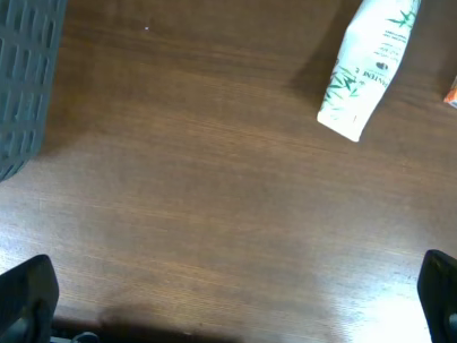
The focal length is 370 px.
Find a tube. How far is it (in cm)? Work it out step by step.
Position in the image: (384, 19)
Endpoints: (349, 26), (405, 46)
Size in the image = √((405 - 349)² + (46 - 26)²) = 59 px
Actual size ≈ 6.3 cm
Distance = focal length × actual size / size in the image = 370 × 6.3 / 59 = 39.5 cm
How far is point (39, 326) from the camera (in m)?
0.09
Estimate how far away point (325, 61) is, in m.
0.42
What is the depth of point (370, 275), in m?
0.43
